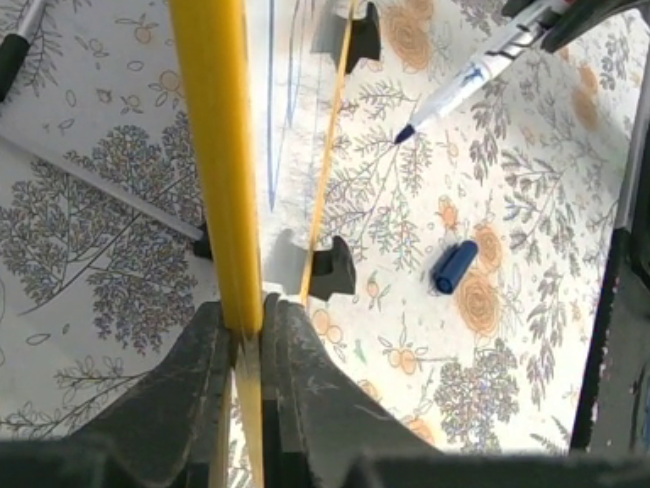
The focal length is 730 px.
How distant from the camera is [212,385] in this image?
0.315ft

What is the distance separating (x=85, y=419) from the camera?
258 millimetres

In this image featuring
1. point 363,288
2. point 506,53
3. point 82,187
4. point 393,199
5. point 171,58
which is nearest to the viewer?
point 506,53

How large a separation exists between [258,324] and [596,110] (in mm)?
582

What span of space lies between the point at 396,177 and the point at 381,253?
5.2cm

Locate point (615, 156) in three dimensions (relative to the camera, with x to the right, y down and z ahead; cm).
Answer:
(24.4, -7.4, 63.3)

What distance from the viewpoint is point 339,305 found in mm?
363

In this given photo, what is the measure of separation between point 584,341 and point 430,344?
0.16 meters

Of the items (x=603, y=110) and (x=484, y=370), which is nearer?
(x=484, y=370)

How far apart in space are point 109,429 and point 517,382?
39.4 cm

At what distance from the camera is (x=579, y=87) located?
2.054 feet

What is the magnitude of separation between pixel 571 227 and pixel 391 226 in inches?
7.80

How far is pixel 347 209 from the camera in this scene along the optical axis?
38.5 centimetres

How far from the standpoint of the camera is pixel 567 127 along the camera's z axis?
58.8 cm

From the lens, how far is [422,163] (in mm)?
442

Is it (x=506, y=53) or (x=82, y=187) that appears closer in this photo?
(x=506, y=53)

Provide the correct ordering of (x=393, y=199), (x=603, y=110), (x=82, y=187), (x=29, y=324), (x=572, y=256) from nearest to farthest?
(x=29, y=324) < (x=82, y=187) < (x=393, y=199) < (x=572, y=256) < (x=603, y=110)

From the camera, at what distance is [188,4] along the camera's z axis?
6.1cm

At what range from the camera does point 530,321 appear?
0.47 meters

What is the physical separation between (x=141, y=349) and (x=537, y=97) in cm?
40.0

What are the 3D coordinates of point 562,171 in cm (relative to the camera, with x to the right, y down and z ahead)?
(17.7, -5.4, 56.0)

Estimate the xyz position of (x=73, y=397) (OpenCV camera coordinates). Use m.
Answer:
(-0.091, 0.055, 0.256)

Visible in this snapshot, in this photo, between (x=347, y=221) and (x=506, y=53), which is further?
(x=347, y=221)
